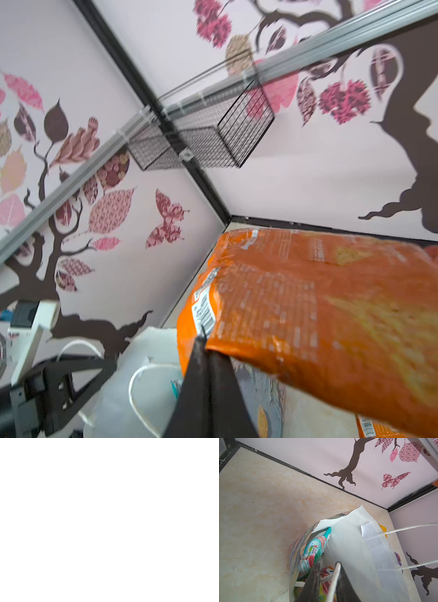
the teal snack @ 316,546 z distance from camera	26.0 centimetres
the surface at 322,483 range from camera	57.7 centimetres
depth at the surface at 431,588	62.0 centimetres
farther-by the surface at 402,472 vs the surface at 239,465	24.5 centimetres
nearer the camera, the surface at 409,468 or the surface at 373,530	the surface at 373,530
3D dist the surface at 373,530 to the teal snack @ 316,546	15.0 centimetres
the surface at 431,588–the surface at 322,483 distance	95.0 centimetres
